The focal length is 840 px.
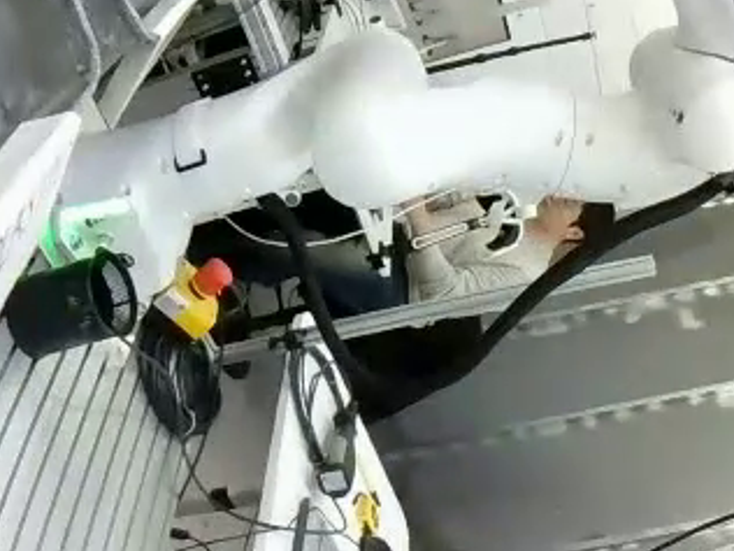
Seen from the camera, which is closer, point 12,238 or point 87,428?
point 12,238

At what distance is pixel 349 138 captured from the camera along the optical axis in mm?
757

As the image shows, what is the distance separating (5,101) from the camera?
53.0 centimetres

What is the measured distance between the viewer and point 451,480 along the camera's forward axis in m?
3.121

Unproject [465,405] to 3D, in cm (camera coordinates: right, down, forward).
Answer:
(39.8, 52.1, 334.9)

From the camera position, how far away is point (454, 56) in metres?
2.771

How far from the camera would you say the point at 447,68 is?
115.64 inches

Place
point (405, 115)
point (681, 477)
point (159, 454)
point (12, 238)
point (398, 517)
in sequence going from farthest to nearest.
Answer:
point (681, 477) > point (398, 517) > point (159, 454) > point (405, 115) > point (12, 238)

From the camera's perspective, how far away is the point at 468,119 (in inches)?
30.14

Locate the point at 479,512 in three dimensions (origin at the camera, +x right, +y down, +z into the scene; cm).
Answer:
(41.2, 86.2, 297.4)

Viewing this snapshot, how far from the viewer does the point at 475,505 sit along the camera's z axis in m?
3.004

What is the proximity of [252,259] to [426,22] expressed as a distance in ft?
3.148

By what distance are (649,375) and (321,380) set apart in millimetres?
2290

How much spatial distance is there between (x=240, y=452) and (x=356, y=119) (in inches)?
19.42

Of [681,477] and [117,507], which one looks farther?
[681,477]

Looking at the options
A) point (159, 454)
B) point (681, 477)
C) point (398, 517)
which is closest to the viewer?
point (159, 454)

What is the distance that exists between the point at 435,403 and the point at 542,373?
456 millimetres

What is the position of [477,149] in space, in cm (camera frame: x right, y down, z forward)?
(10.1, -11.7, 77.1)

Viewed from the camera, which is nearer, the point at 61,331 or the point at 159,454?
the point at 61,331

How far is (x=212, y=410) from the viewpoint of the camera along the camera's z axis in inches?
42.06

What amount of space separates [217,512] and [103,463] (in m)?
0.185

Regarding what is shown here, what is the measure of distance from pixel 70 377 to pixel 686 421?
105.17 inches

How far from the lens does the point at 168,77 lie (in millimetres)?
1908
